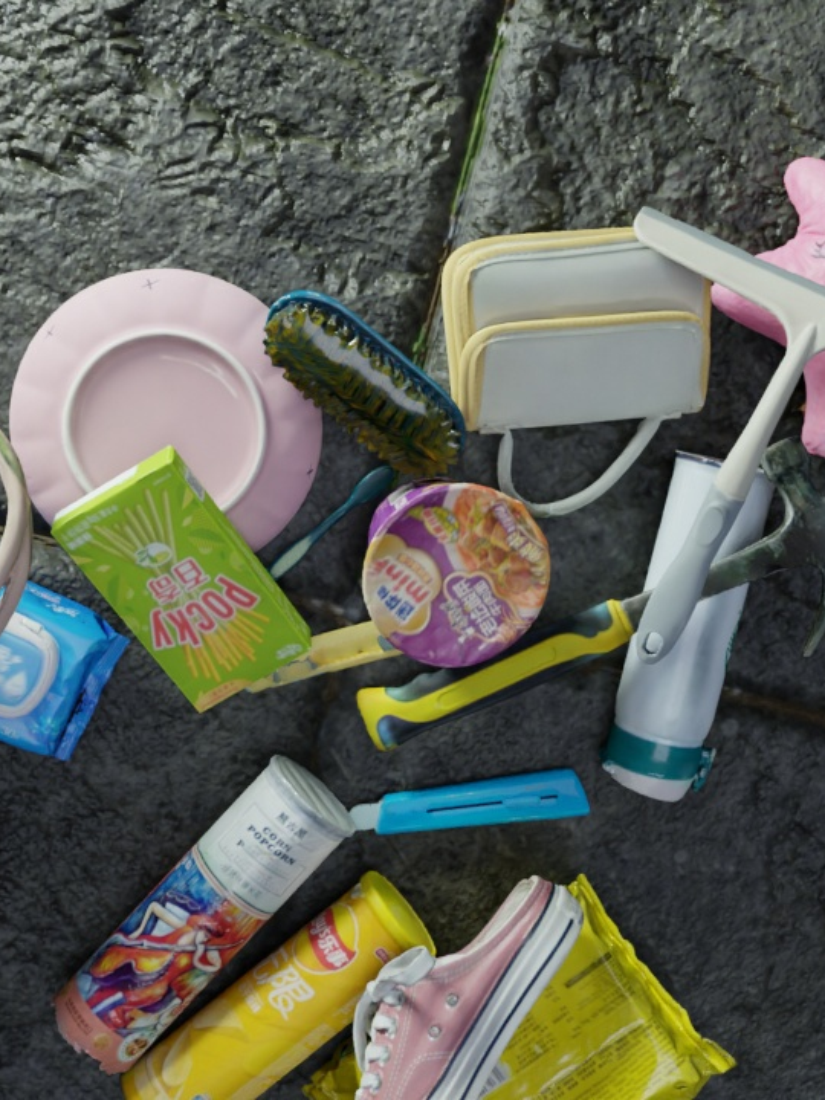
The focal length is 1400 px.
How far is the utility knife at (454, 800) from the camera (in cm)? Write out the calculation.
Edge pixels: (349, 812), (584, 791)
Actual span across the line of sight ≈ 15.8 cm
Span in pixels = √((584 - 349)² + (812 - 791)²) = 236 px
Distance = focal length · actual span / span in pixels = 1400 · 15.8 / 236 = 93.7 cm
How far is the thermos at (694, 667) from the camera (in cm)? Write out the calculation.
Edge pixels: (719, 462), (639, 793)
Actual span across the line of sight ≈ 22.2 cm
Span in pixels = √((719 - 639)² + (793 - 462)²) = 341 px
Distance = focal length · actual span / span in pixels = 1400 · 22.2 / 341 = 91.1 cm
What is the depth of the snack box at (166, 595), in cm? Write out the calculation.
Edge pixels: (108, 481), (262, 679)
Actual span across the line of sight ≈ 15.3 cm
Span in pixels = √((262 - 108)² + (679 - 481)²) = 251 px
Distance = focal length · actual span / span in pixels = 1400 · 15.3 / 251 = 85.3 cm
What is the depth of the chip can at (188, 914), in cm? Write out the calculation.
Edge pixels: (323, 782), (72, 1047)
Actual span across the line of sight ≈ 23.4 cm
Span in pixels = √((323 - 72)² + (1047 - 782)²) = 365 px
Distance = focal length · actual span / span in pixels = 1400 · 23.4 / 365 = 89.8 cm
